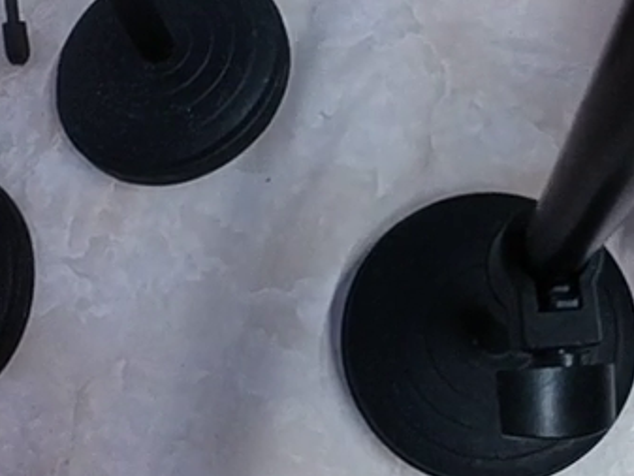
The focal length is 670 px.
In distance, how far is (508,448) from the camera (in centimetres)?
22.8

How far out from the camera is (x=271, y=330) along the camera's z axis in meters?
0.264

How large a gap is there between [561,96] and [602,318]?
0.334 feet

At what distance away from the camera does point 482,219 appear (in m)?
0.251

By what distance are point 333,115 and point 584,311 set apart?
19.2 centimetres

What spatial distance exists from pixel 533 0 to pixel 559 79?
0.044 metres

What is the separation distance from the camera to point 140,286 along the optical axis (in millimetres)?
275

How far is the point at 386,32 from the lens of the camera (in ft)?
0.960

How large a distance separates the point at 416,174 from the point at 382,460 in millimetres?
116

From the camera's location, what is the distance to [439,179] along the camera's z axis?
0.271 meters

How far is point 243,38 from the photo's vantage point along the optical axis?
0.282 meters

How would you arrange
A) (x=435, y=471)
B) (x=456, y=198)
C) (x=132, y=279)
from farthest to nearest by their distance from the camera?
(x=132, y=279) > (x=456, y=198) > (x=435, y=471)

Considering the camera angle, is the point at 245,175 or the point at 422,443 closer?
the point at 422,443

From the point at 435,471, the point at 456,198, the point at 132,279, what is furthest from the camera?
the point at 132,279

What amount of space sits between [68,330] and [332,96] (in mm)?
153

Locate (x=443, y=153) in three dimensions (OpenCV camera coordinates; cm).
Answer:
(5.3, -3.6, 27.4)

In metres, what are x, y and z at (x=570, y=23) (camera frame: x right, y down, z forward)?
(0.117, -0.101, 0.284)

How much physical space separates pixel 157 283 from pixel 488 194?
140 mm

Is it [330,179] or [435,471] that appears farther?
[330,179]

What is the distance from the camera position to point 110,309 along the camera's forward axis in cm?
27.4

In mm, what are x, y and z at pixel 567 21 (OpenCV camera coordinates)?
(115, -101, 284)

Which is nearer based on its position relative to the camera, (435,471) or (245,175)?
(435,471)

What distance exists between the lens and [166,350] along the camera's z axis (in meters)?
0.267
